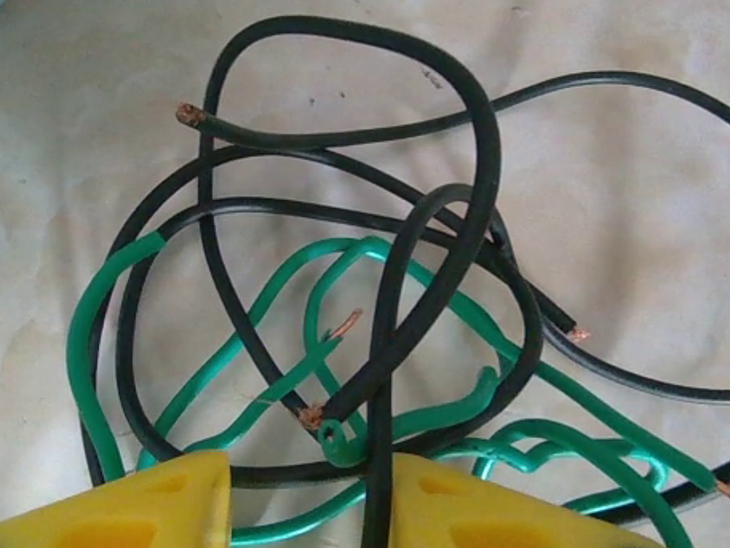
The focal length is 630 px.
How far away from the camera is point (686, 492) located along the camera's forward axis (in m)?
0.14

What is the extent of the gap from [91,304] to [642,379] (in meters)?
0.12

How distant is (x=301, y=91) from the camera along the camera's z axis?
5.89 inches

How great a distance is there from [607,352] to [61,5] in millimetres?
150

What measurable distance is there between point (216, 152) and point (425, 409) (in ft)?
0.22

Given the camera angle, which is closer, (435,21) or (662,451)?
(662,451)

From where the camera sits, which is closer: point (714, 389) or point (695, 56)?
point (714, 389)

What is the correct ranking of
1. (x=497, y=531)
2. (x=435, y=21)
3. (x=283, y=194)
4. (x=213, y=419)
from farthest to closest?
(x=435, y=21), (x=283, y=194), (x=213, y=419), (x=497, y=531)

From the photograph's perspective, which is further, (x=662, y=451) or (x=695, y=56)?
(x=695, y=56)

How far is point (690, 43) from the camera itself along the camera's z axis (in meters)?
0.19

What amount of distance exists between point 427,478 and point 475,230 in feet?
0.11

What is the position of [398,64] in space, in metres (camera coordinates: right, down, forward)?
(0.008, -0.054, 0.161)

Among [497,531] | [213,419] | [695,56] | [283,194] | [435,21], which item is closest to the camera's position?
[497,531]

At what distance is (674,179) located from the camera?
0.567 ft

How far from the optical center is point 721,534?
0.14m

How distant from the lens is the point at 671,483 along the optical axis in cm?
13.8

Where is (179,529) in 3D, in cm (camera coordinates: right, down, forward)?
(-2.0, 2.8, 6.7)

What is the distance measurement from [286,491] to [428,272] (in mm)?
54

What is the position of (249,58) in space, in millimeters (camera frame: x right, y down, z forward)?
(-28, -52, 149)

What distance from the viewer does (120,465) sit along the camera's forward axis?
0.347 feet

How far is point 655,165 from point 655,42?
0.04 metres

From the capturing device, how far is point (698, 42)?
0.20 m

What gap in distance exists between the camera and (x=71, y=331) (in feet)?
0.35
